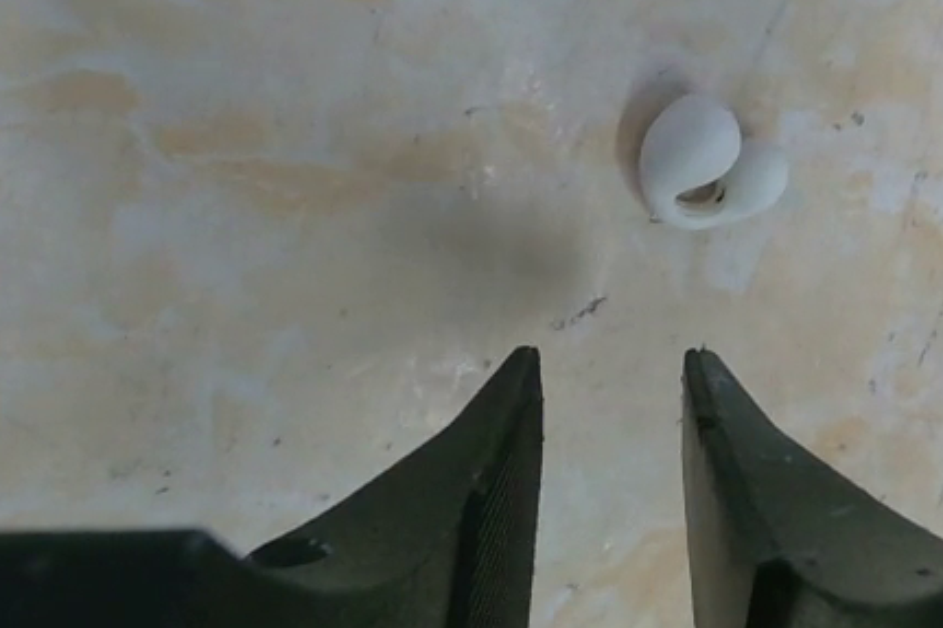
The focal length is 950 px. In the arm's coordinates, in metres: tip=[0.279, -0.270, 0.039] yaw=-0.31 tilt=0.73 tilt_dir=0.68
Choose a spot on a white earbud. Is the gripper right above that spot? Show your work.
White earbud: pixel (716, 176)
Where the gripper would land: (551, 325)
Error right in the image ≈ 0.028 m
Error up in the image ≈ 0.027 m
Image right, in the arm's axes = (cos(yaw), sin(yaw)) = (cos(-0.31), sin(-0.31)) = (0.952, -0.305)
Image up, in the arm's axes = (-sin(yaw), cos(yaw)) = (0.305, 0.952)
Move = error right * image right + error up * image up = 0.028 * (0.952, -0.305) + 0.027 * (0.305, 0.952) = (0.035, 0.017) m
Goal = tip + move = (0.279, -0.270) + (0.035, 0.017) = (0.314, -0.253) m
Length of the move = sqrt(0.035^2 + 0.017^2) = 0.039 m
Lined up (within 0.02 m)? 0.039 >= 0.02, so no
